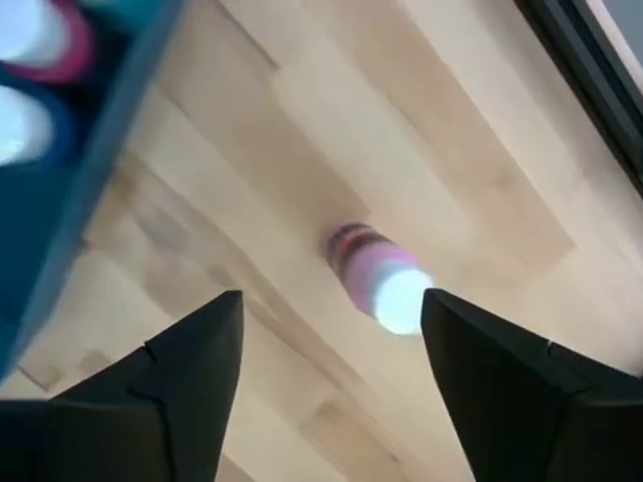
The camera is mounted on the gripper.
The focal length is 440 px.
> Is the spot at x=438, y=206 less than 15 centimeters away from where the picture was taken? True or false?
false
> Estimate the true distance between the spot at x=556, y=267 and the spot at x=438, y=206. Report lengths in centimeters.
9.4 centimeters
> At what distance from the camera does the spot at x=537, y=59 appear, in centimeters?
26.1 centimeters
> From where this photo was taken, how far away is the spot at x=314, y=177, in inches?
10.0 inches
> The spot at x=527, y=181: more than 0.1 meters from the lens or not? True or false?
true
